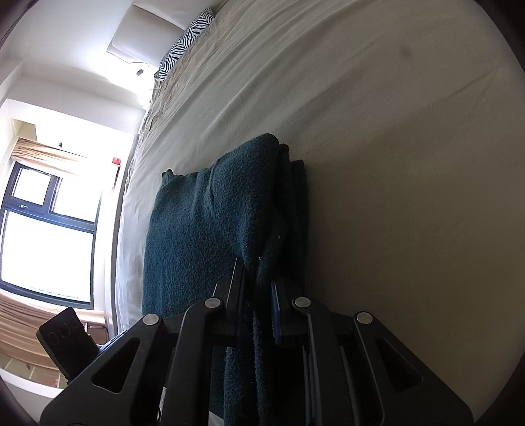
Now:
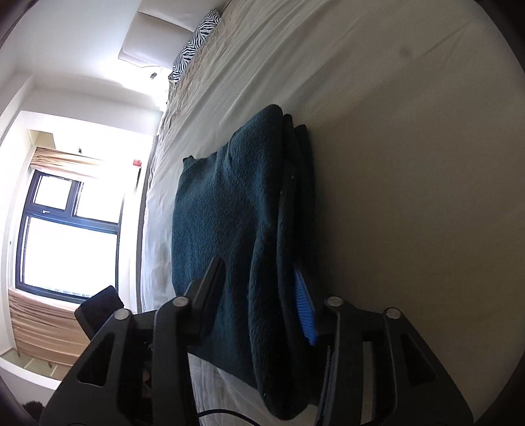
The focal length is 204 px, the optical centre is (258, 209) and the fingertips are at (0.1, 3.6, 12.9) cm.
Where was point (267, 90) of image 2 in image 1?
[260, 105]
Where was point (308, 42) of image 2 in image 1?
[315, 55]
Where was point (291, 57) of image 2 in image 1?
[293, 70]
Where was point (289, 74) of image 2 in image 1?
[291, 90]
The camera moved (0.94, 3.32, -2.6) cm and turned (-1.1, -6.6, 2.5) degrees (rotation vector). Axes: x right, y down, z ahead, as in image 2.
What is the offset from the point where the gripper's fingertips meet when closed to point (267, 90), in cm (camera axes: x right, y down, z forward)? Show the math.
Same point in image 1: (260, 105)
Lens distortion: too large to triangulate
Depth ≈ 24.5 cm
Right of the camera ≈ 1.3 cm
Down from the camera ≈ -16.3 cm
From the fingertips = (right, down, depth) - fingertips = (1.3, -16.3, 24.5) - (0.1, 3.6, 12.9) = (1.2, -19.9, 11.6) cm
Would the fingertips close on that exact spot? no
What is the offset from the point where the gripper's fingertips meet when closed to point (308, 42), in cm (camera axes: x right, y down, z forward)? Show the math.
Same point in image 1: (315, 55)
Lens distortion: too large to triangulate
Depth ≈ 19.2 cm
Right of the camera ≈ 6.5 cm
Down from the camera ≈ -21.8 cm
From the fingertips = (right, down, depth) - fingertips = (6.5, -21.8, 19.2) - (0.1, 3.6, 12.9) = (6.4, -25.4, 6.3) cm
Would the fingertips close on that exact spot? no
